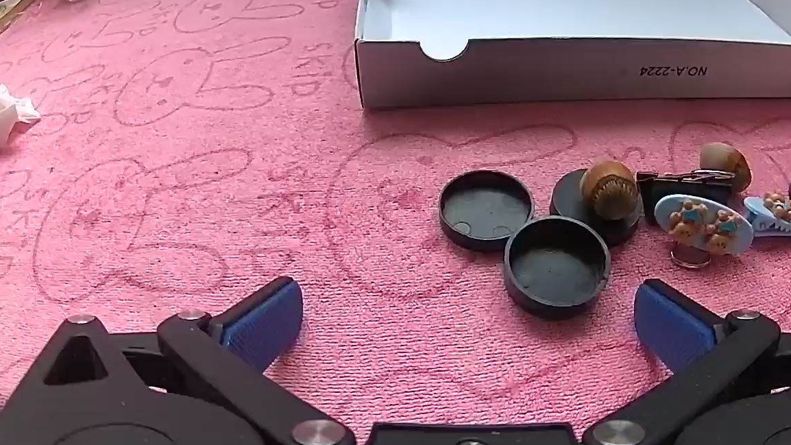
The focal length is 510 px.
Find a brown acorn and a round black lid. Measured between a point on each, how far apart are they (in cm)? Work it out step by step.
Brown acorn: pixel (610, 191), depth ≈ 16.4 cm
Round black lid: pixel (484, 207), depth ≈ 18.4 cm
Difference in the image plane ≈ 4.2 cm
Depth difference = 18.4 − 16.4 = 2.0 cm
Straight-line distance = √(difference in the image plane² + depth difference²) = √(4.2² + 2.0²) = 4.7 cm
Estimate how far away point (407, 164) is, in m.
0.20
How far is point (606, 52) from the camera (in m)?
0.22
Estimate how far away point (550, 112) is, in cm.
23.3
